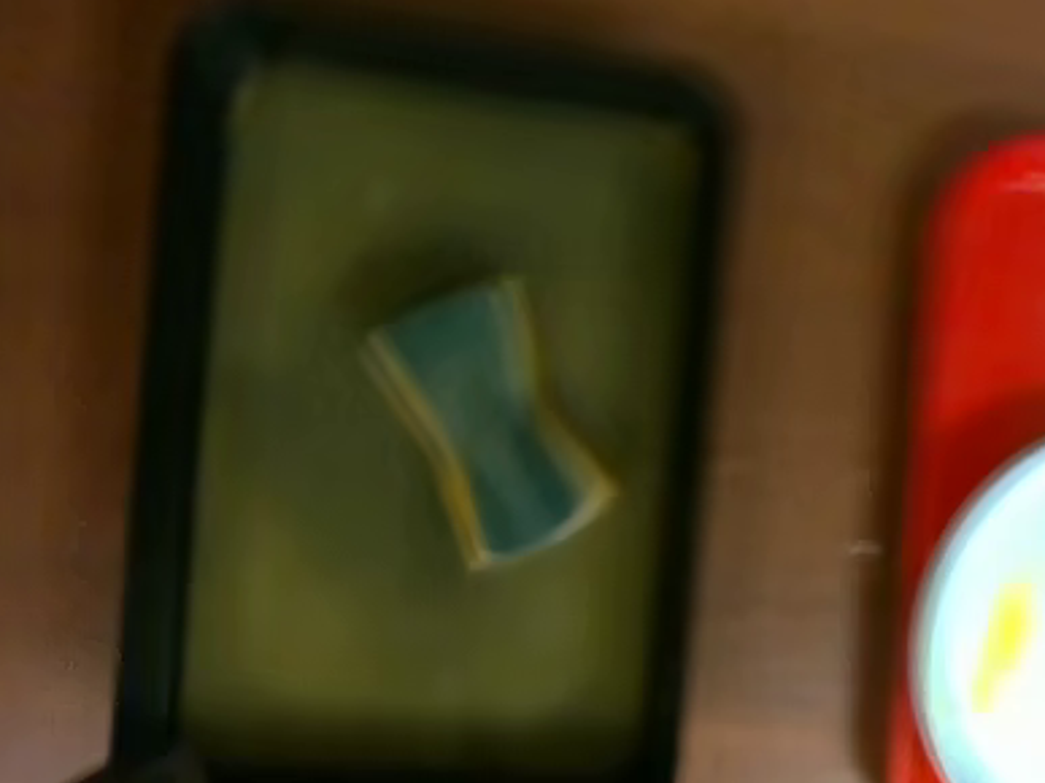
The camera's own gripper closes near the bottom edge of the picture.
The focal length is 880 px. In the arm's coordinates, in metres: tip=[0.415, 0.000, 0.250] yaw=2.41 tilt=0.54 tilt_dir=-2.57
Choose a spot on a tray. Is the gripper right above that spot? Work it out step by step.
Tray: at (400, 692)
Going straight down, the gripper lands at: (540, 589)
Gap right in the picture ≈ -0.052 m
Gap up in the picture ≈ -0.039 m
Picture right, in the arm's axes = (cos(yaw), sin(yaw)) = (cos(2.41), sin(2.41)) = (-0.744, 0.668)
Picture up, in the arm's axes = (-sin(yaw), cos(yaw)) = (-0.668, -0.744)
Move = gap right × picture right + gap up × picture up = -0.052 × (-0.744, 0.668) + (-0.039) × (-0.668, -0.744) = (0.065, -0.006) m
Target = tip + move = (0.415, 0.000) + (0.065, -0.006) = (0.480, -0.006) m
Distance to move = √(0.065² + (-0.006)²) = 0.065 m
Lined up (within 0.02 m)? 0.065 ≥ 0.02, so no
